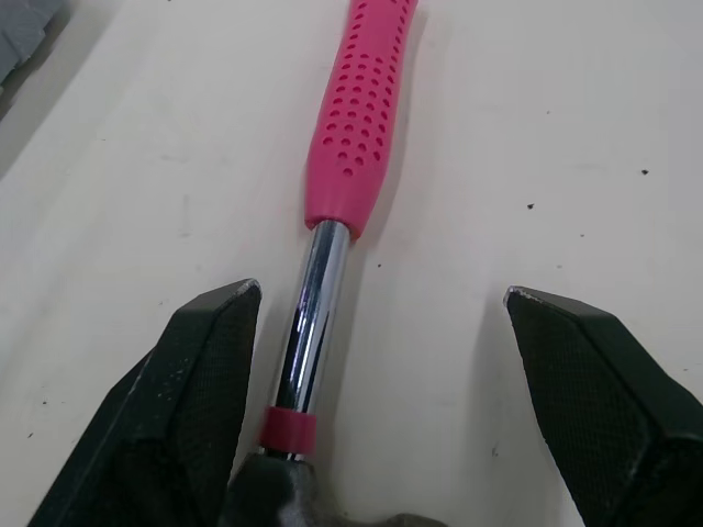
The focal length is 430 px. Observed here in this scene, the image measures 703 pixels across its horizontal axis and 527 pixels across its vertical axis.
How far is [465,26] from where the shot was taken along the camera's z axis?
0.155 meters

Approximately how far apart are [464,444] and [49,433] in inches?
3.62

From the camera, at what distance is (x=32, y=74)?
0.451 feet

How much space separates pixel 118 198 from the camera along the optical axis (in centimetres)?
12.1

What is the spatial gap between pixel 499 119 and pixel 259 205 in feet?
0.262

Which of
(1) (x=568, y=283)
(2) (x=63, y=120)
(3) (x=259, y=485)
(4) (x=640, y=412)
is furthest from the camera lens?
(2) (x=63, y=120)

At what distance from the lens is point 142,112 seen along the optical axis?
0.134 m

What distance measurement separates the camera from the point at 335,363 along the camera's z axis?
102 mm

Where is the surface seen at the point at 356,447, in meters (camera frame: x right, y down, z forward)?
(0.001, 0.039, 0.094)

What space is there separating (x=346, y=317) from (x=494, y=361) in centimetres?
3.7

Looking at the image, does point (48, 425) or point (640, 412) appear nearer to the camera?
point (640, 412)

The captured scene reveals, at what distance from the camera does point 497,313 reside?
0.354ft

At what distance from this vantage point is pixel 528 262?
0.374 feet

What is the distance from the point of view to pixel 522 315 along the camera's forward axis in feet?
0.320

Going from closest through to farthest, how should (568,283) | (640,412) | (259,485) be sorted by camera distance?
(640,412) → (259,485) → (568,283)

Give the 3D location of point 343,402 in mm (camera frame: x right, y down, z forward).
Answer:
(-2, 31, 98)

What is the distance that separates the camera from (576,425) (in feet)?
0.241

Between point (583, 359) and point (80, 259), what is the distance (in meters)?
0.119

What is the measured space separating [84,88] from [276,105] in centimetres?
6.2

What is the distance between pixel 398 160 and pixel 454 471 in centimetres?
8.4

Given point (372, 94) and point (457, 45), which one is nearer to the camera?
point (372, 94)

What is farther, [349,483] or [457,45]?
[457,45]

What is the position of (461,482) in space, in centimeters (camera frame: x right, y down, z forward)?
(2.3, 4.6, 9.1)
